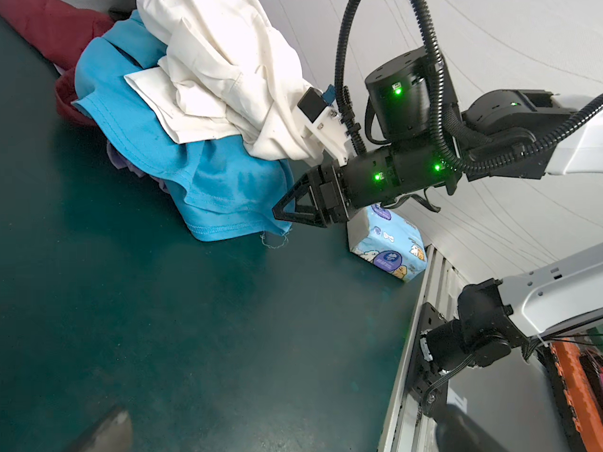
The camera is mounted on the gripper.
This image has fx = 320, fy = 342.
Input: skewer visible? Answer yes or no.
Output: no
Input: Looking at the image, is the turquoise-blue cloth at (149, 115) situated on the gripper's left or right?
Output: left
